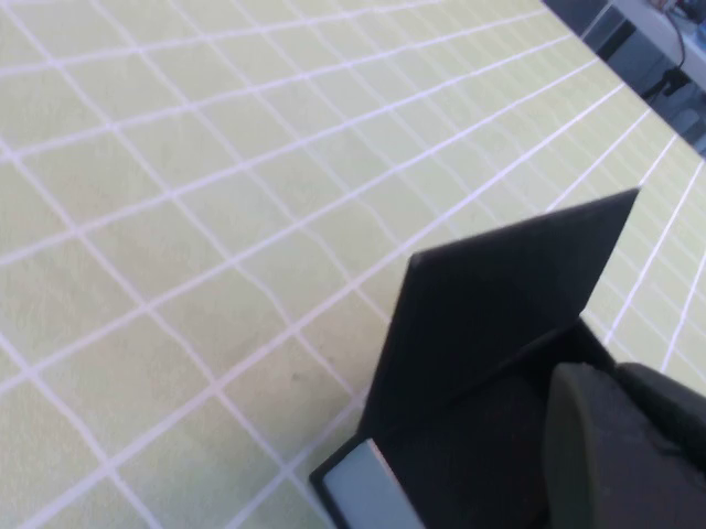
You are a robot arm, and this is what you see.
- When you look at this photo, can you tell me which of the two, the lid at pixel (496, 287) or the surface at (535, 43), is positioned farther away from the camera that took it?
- the surface at (535, 43)
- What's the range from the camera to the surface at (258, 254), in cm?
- 29.4 cm
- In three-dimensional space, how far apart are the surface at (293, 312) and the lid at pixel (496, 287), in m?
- 0.090 m
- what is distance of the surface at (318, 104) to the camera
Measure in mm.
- 392 mm
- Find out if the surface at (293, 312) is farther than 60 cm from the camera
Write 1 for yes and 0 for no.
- 0
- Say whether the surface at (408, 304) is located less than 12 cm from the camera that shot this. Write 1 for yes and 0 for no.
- 0
